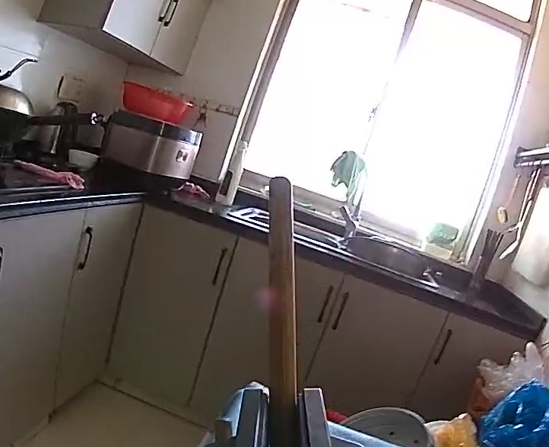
the spot at pixel (87, 40) to the spot at pixel (310, 61) dist (m) = 1.0
the spot at pixel (310, 61) depth (from camera) (m) = 2.1
the spot at pixel (428, 360) depth (from camera) (m) = 1.5
the spot at pixel (157, 243) depth from viewpoint (m) = 1.6
